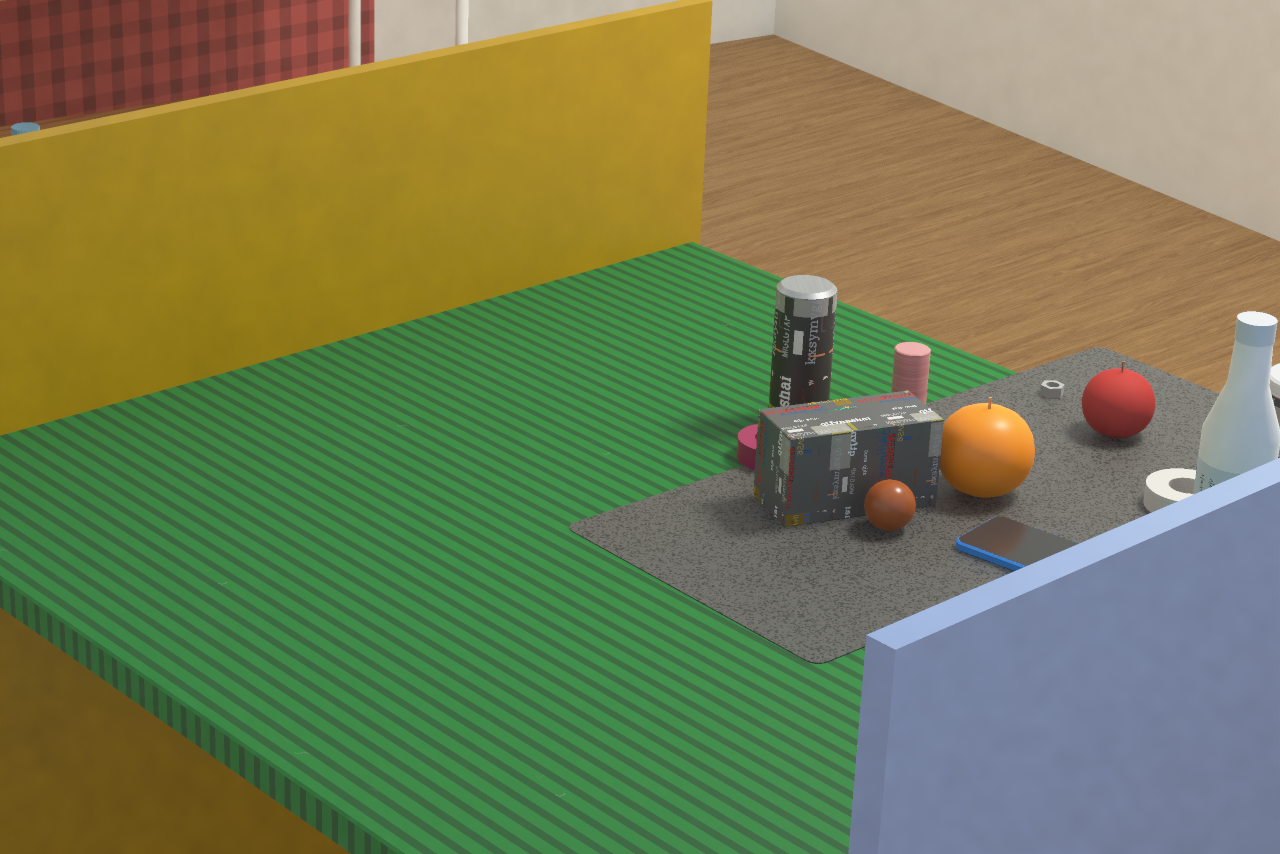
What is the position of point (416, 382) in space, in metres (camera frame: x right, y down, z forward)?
(-0.203, -0.040, 2.491)

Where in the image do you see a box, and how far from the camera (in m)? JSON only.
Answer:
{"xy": [844, 455], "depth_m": 2.235}

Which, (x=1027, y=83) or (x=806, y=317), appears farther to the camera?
(x=1027, y=83)

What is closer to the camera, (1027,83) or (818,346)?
(818,346)

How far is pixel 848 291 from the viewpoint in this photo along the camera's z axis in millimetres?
4802

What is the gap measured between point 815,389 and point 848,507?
0.172 meters

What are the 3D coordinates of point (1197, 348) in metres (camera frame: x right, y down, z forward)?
(0.940, -0.132, 4.619)

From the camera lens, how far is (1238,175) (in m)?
5.188

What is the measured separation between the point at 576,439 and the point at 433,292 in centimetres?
32.0

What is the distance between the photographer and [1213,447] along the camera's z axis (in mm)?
2101

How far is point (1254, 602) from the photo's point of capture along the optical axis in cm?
159.5

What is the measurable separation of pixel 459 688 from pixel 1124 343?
2833 mm

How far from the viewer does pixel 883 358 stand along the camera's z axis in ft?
8.492

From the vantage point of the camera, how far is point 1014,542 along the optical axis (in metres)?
2.213

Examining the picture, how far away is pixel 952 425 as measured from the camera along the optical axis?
90.01 inches

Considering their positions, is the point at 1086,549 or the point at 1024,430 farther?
the point at 1024,430

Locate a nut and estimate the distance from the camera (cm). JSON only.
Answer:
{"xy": [1052, 389], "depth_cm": 250.7}

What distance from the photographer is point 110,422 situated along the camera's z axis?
2.383 m

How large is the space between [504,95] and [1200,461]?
82.6 cm
